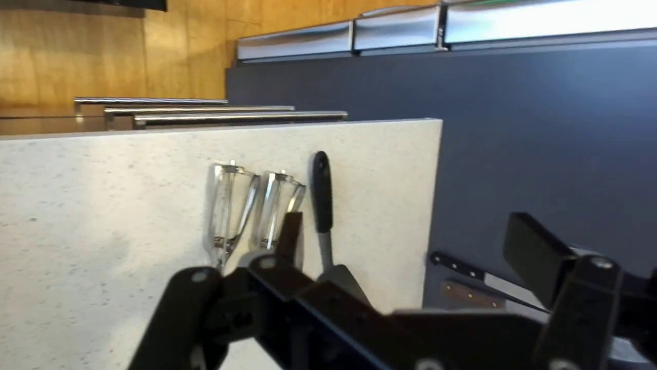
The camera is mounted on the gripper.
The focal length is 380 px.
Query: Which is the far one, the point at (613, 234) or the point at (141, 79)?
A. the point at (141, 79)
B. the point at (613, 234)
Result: A. the point at (141, 79)
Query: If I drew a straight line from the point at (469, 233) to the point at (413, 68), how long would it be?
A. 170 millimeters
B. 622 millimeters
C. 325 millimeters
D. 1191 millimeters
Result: C. 325 millimeters
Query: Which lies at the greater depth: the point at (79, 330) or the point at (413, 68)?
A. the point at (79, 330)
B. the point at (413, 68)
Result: B. the point at (413, 68)
